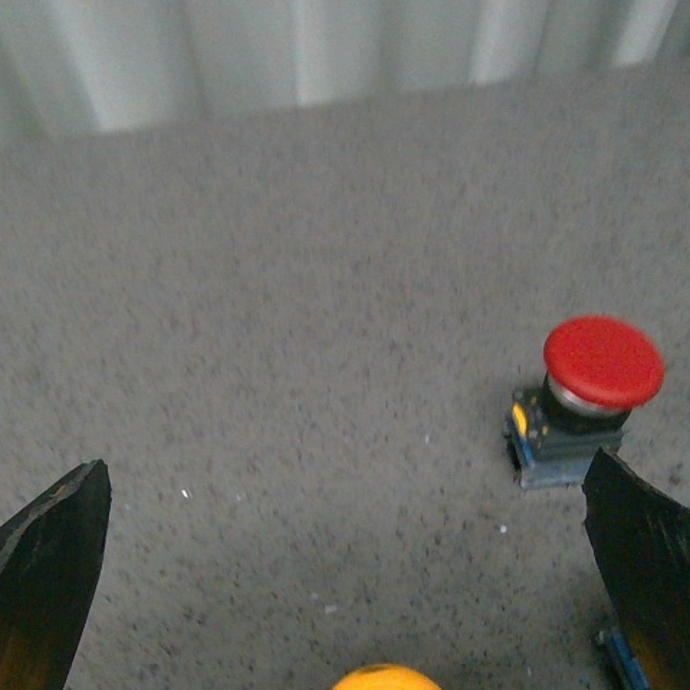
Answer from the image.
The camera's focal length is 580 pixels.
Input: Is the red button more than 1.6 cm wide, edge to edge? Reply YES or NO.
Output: YES
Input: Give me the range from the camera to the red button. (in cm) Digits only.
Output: 19.2
